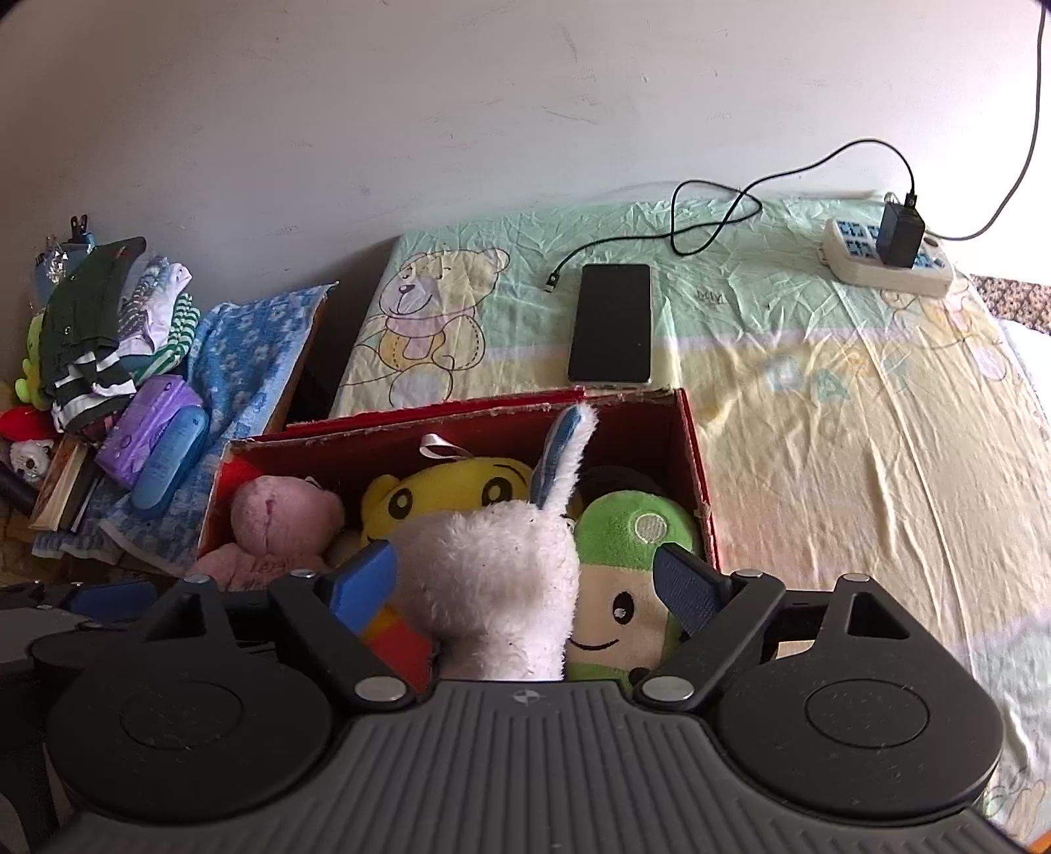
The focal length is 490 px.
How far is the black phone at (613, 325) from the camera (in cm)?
45.3
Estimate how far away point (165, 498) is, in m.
0.425
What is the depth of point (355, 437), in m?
0.277
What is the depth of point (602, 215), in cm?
56.7
